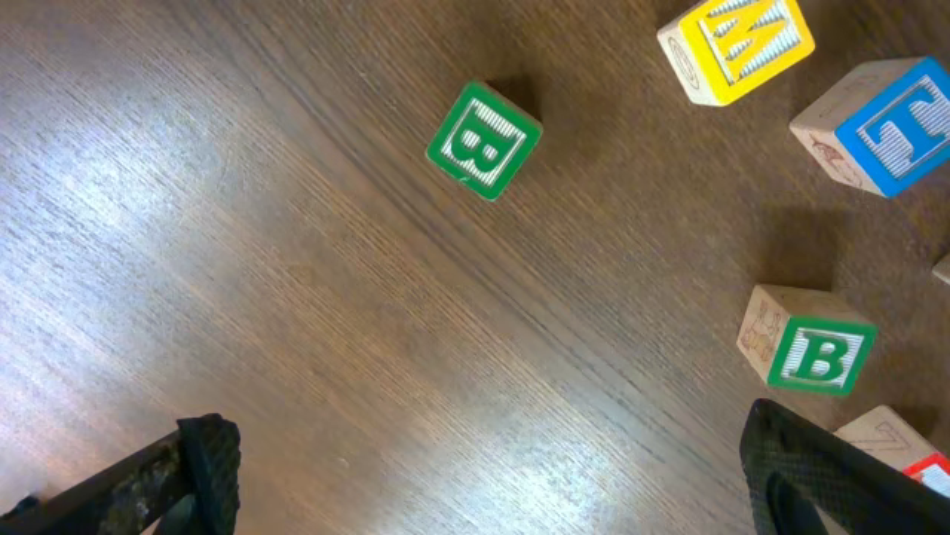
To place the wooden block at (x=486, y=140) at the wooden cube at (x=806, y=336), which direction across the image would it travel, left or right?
right

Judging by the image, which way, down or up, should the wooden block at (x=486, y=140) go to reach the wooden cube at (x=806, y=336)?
down

